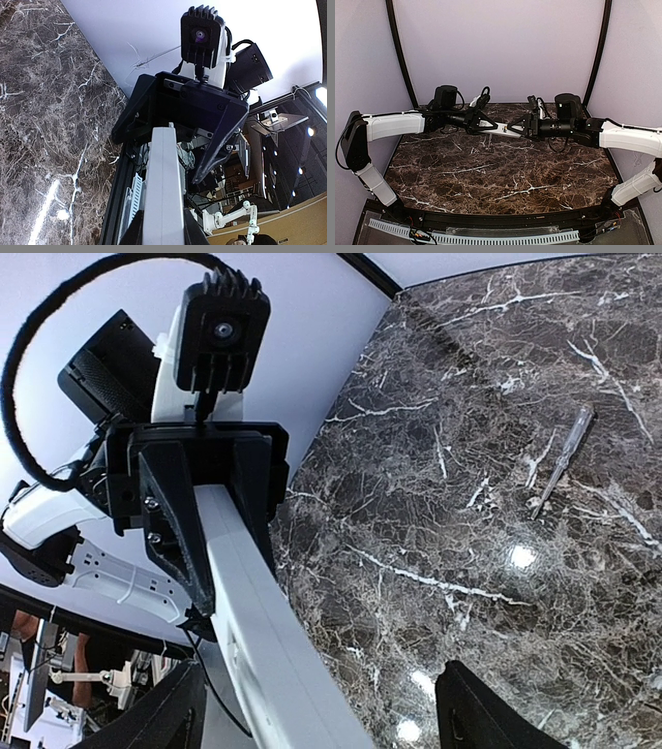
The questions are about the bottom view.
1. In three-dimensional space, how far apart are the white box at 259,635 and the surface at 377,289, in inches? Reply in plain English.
The estimated distance from the surface at 377,289 to the white box at 259,635 is 33.3 in.
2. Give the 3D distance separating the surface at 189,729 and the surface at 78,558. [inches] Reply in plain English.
The surface at 78,558 lies at a distance from the surface at 189,729 of about 17.0 in.
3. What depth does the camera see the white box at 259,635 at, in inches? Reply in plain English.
The white box at 259,635 has a depth from the camera of 3.7 in.
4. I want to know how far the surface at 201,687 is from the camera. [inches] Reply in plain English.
The z-distance from the camera to the surface at 201,687 is 3.6 in.
